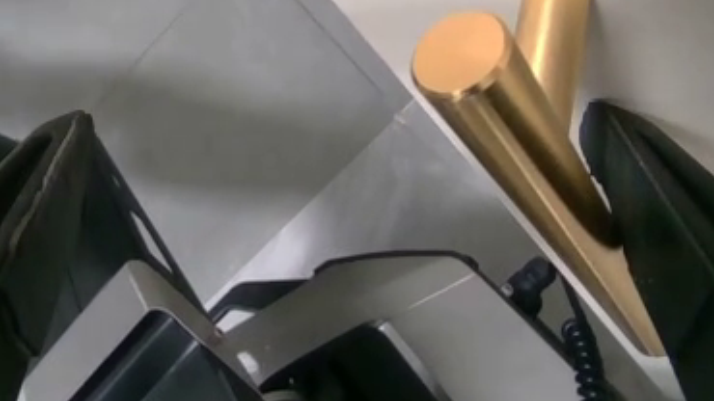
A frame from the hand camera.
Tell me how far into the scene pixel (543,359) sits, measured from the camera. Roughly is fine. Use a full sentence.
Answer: From the look of it, pixel (543,359) is 63 centimetres from the camera.
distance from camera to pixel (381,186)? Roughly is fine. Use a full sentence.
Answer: The depth of pixel (381,186) is 108 centimetres.
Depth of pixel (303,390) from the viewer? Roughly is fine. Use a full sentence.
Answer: Pixel (303,390) sits 69 centimetres from the camera.
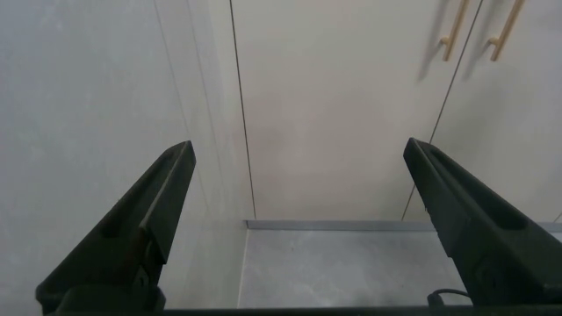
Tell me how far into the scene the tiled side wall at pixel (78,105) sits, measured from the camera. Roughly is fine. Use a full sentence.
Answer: From the look of it, the tiled side wall at pixel (78,105) is 16 centimetres from the camera.
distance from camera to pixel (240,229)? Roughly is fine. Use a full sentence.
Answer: The depth of pixel (240,229) is 69 centimetres.
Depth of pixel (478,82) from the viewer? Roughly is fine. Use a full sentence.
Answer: Pixel (478,82) sits 51 centimetres from the camera.
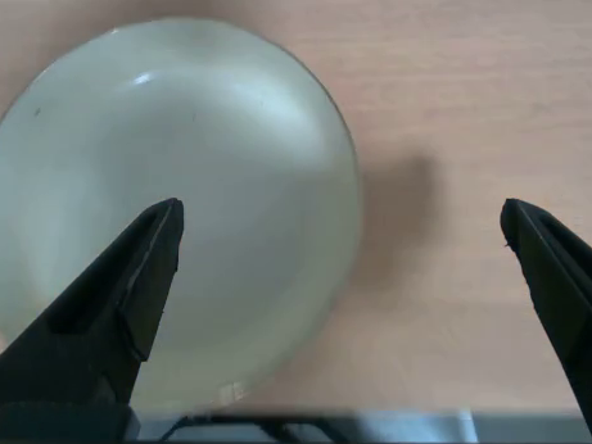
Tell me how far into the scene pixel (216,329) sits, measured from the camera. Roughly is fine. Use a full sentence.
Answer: From the look of it, pixel (216,329) is 17 centimetres from the camera.
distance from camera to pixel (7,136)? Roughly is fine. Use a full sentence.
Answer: The depth of pixel (7,136) is 18 centimetres.
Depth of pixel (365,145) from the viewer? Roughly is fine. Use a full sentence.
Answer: Pixel (365,145) sits 17 centimetres from the camera.
